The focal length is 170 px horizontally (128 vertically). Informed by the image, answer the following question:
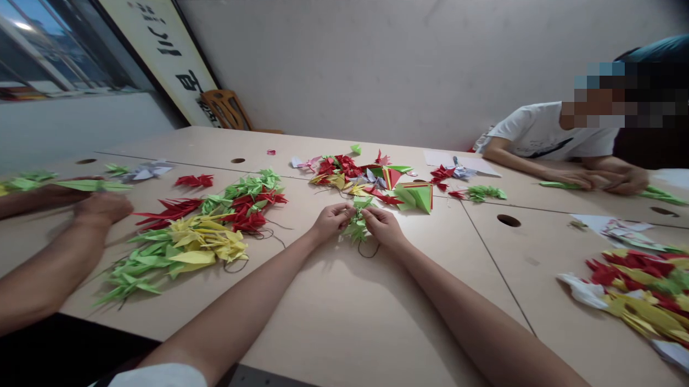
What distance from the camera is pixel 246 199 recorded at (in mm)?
448

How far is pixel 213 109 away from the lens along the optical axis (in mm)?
1772

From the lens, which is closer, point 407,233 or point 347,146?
point 407,233

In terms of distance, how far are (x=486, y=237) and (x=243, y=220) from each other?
59.7 cm

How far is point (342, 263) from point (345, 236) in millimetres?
77

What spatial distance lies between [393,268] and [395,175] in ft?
1.421

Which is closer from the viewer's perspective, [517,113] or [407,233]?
[407,233]

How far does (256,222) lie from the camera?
1.299 feet

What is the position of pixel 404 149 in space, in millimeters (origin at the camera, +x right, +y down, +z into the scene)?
(318, -313, 937)

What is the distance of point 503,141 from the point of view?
86.9cm

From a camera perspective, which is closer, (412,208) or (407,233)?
(407,233)

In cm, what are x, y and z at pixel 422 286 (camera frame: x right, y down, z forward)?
(13.0, 20.6, 29.1)

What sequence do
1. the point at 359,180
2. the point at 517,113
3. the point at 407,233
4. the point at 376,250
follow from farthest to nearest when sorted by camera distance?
the point at 517,113, the point at 359,180, the point at 407,233, the point at 376,250

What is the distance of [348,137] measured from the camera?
2024mm

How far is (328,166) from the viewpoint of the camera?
0.621 m

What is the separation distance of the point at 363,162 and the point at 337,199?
0.371 m

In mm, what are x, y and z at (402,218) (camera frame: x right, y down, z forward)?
(155, 90, 468)

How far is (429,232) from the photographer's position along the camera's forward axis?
43.0 centimetres

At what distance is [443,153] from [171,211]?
112.1 centimetres

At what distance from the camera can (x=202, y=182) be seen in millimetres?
535

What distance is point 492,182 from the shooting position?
0.677 metres

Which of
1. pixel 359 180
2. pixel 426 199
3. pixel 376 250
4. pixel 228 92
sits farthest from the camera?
pixel 228 92

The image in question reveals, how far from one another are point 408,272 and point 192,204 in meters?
0.569
